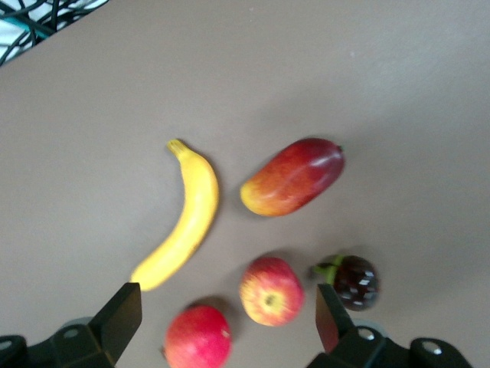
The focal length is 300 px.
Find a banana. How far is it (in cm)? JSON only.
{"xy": [187, 218], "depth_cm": 34.4}
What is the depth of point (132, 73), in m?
0.359
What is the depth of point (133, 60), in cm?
35.8
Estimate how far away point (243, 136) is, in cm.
36.3
